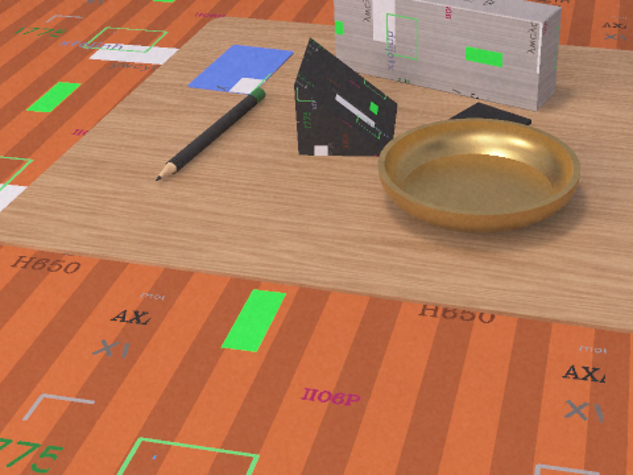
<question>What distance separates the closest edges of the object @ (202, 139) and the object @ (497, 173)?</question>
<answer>about 129 mm</answer>
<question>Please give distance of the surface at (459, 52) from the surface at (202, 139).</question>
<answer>about 197 mm</answer>
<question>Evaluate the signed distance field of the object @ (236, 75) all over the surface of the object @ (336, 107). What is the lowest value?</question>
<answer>about 49 mm</answer>
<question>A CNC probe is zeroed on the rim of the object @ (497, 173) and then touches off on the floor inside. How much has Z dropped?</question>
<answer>about 19 mm</answer>
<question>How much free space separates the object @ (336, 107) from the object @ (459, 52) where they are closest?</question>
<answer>about 34 mm</answer>
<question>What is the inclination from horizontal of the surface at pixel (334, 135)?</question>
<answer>about 90°</answer>
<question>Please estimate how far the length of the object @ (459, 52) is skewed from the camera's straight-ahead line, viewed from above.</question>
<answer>about 56°</answer>
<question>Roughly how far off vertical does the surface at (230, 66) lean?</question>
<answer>about 90°</answer>
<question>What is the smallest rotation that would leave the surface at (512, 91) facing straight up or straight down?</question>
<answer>about 90°</answer>
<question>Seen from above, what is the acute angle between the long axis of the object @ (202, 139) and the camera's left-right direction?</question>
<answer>about 65°</answer>
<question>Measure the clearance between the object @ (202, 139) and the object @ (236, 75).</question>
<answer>about 8 mm</answer>
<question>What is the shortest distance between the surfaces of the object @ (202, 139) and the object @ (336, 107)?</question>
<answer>about 36 mm</answer>
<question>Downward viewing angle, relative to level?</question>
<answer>about 32°</answer>
